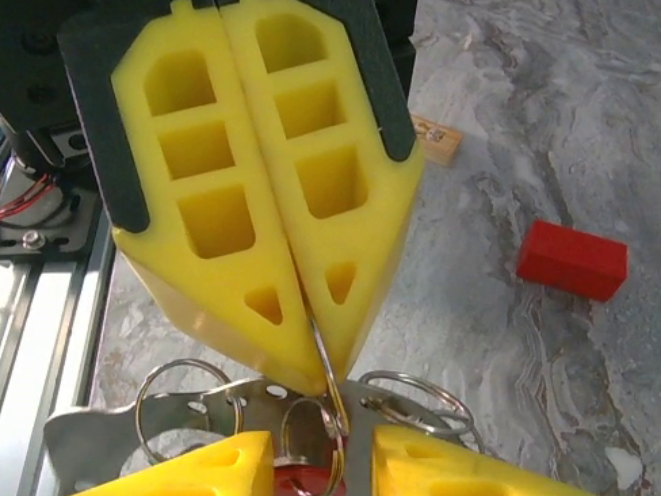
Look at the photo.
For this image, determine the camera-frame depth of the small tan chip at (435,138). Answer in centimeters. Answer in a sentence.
The camera is separated from the small tan chip at (435,138) by 42.3 cm.
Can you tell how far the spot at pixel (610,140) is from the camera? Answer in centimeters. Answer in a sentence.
The spot at pixel (610,140) has a depth from the camera of 45.3 cm.
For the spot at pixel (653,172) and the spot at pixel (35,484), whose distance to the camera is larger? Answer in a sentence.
Given the spot at pixel (653,172) and the spot at pixel (35,484), the farther one from the lens is the spot at pixel (653,172).
